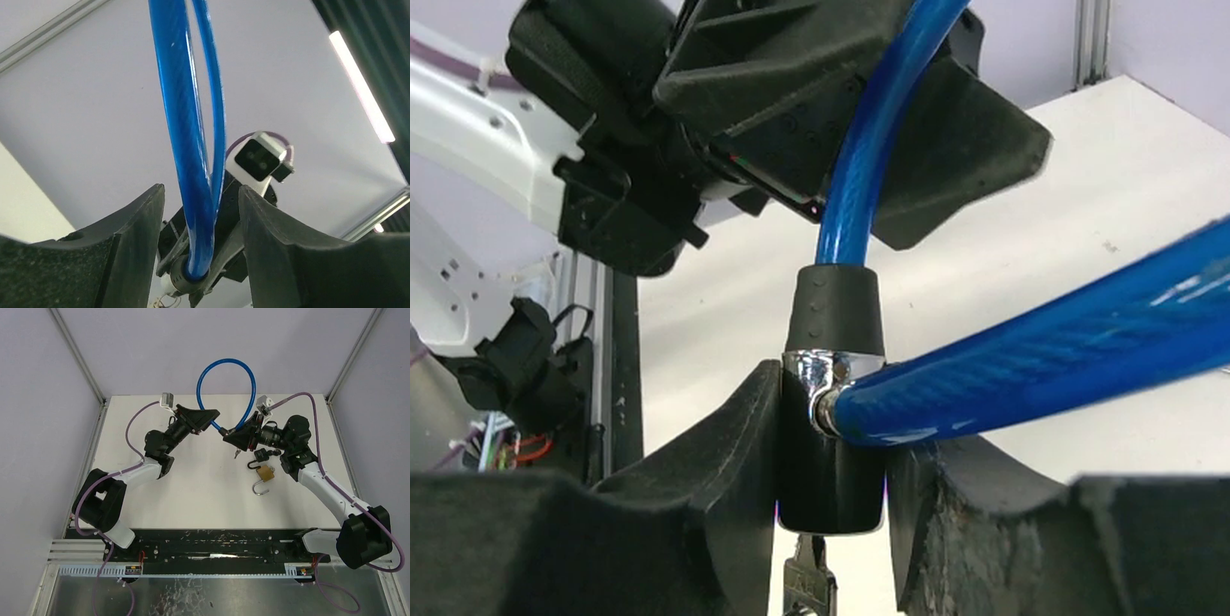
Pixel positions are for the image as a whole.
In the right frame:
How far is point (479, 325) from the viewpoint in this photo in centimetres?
48.2

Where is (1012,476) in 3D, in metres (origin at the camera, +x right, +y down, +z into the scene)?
(0.026, 0.022, 0.077)

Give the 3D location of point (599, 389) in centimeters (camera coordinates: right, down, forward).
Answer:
(-22.8, 8.4, 61.0)

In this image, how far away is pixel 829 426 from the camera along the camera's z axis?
123 millimetres

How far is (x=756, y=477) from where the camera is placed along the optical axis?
0.086 m

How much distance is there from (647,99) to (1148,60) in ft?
2.326

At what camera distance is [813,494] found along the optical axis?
12.2 centimetres

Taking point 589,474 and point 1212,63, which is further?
point 1212,63

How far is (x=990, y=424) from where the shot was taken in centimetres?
7.4

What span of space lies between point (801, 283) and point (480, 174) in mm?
242

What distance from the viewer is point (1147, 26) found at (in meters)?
0.695

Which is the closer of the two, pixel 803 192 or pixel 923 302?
pixel 803 192

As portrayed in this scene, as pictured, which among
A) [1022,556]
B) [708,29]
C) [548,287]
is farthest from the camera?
[548,287]

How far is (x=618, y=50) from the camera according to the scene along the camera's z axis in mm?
241

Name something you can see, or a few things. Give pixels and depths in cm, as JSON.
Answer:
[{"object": "key", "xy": [809, 597], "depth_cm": 13.4}]

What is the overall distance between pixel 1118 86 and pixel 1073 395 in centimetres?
84.2

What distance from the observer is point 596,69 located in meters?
0.242

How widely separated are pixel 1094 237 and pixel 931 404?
57.5 cm
